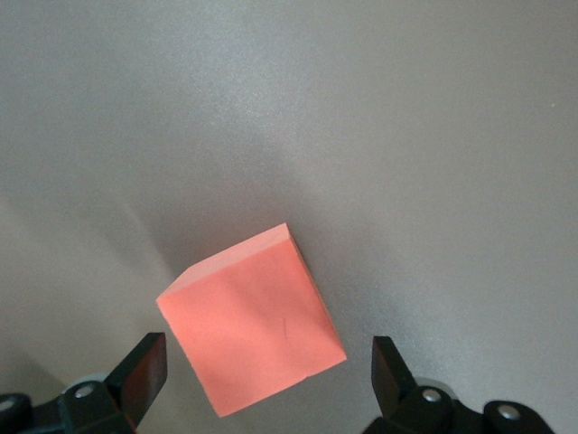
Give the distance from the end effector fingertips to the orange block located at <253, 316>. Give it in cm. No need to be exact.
3 cm

